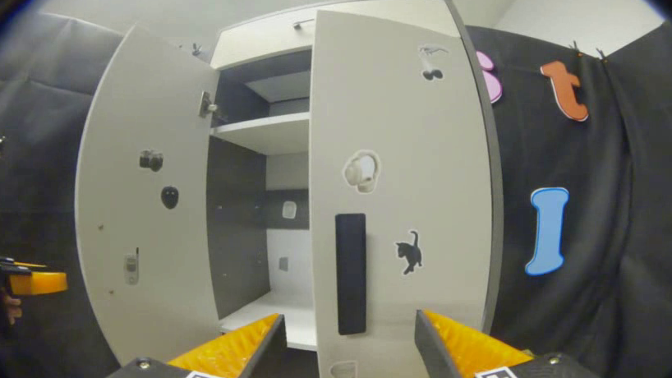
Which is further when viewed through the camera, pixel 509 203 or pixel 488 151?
pixel 509 203

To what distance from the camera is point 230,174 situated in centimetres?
54.8

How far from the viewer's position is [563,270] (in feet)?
1.940

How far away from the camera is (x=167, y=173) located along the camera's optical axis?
0.360 m

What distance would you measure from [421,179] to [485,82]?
244 millimetres

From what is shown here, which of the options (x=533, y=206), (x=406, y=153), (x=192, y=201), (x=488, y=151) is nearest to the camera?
(x=406, y=153)

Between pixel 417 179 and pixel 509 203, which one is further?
pixel 509 203

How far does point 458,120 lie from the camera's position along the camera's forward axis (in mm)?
320

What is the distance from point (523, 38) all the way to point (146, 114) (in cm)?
118.6

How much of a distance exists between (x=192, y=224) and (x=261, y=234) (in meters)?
0.283

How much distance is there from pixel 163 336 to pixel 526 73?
4.037ft

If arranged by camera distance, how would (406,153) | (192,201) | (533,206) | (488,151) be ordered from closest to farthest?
(406,153), (488,151), (192,201), (533,206)

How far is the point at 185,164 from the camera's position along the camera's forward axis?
40.4 centimetres

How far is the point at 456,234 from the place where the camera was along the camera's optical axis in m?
0.306

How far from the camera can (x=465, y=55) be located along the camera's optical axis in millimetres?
341

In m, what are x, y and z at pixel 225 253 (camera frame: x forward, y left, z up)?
(0.510, 0.237, -0.152)

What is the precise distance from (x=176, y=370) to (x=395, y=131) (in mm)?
306

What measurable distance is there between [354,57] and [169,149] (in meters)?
0.321

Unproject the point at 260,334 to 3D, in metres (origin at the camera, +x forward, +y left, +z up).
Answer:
(0.119, 0.043, -0.089)

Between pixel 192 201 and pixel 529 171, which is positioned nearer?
pixel 192 201

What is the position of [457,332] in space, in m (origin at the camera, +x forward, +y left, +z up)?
(0.110, -0.065, -0.086)

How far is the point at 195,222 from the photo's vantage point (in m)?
0.421

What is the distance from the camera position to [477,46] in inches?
27.23
